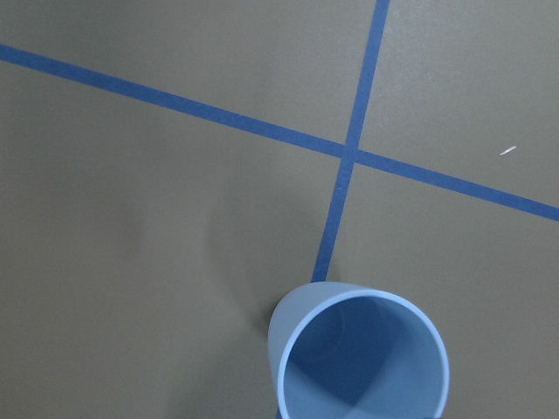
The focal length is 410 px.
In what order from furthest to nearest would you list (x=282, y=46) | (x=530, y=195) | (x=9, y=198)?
(x=530, y=195)
(x=282, y=46)
(x=9, y=198)

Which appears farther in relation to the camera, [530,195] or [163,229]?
[530,195]

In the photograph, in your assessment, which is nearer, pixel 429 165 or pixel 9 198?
pixel 9 198

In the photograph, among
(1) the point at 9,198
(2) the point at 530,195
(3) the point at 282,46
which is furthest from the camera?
(2) the point at 530,195

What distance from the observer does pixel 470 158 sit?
30.3 cm

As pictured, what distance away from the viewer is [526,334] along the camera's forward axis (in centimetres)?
30.4

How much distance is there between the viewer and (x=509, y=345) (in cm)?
30.2

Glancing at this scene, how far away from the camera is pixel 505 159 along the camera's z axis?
0.307 metres

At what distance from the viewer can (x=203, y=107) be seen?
0.275 metres

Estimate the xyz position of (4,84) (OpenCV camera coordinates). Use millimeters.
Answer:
(-175, -81, 257)

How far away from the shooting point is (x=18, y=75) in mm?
258

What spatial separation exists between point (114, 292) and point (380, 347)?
0.169 m

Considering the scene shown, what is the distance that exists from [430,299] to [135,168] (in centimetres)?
22.5

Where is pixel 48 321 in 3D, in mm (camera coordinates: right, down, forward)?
(-146, 69, 256)

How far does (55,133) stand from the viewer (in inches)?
10.24

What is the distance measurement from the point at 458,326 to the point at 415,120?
15.3cm

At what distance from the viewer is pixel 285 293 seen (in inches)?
10.98

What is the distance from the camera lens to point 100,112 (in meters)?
0.265

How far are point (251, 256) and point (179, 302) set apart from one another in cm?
5.6

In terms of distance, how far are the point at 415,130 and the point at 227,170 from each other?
0.459ft

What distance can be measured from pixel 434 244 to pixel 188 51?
0.220 m

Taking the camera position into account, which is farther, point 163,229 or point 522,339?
point 522,339

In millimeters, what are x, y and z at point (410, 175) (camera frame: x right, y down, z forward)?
(94, -26, 295)
